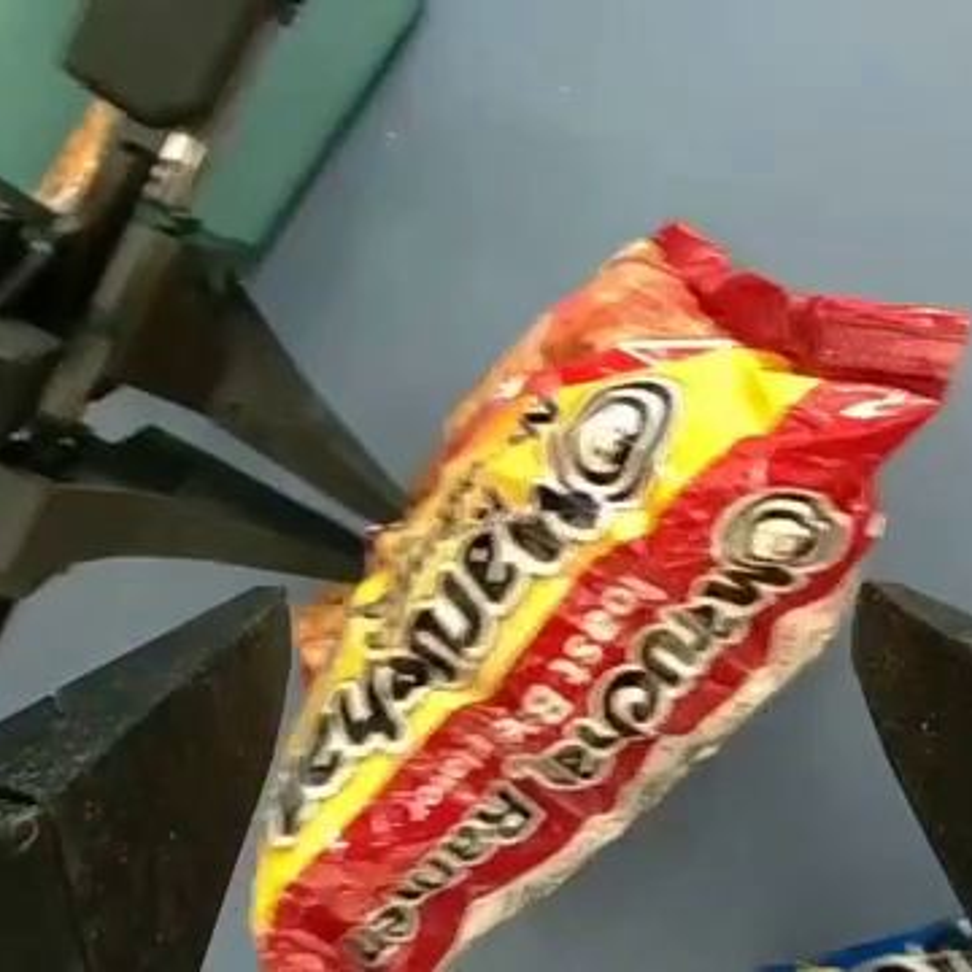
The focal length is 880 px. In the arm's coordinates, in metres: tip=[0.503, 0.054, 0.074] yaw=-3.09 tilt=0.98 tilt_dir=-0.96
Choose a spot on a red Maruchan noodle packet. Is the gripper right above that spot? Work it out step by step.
Red Maruchan noodle packet: pixel (598, 598)
Spot straight below the gripper: (695, 668)
Gap right in the image ≈ -0.010 m
Gap up in the image ≈ 0.010 m
Image right, in the arm's axes = (cos(yaw), sin(yaw)) = (cos(-3.09), sin(-3.09)) = (-0.999, -0.052)
Image up, in the arm's axes = (-sin(yaw), cos(yaw)) = (0.052, -0.999)
Move = gap right * image right + gap up * image up = -0.010 * (-0.999, -0.052) + 0.010 * (0.052, -0.999) = (0.011, -0.009) m
Target = tip + move = (0.503, 0.054) + (0.011, -0.009) = (0.514, 0.045) m
Length of the move = sqrt(0.011^2 + (-0.009)^2) = 0.014 m
Lined up (within 0.02 m)? 0.014 < 0.02, so yes
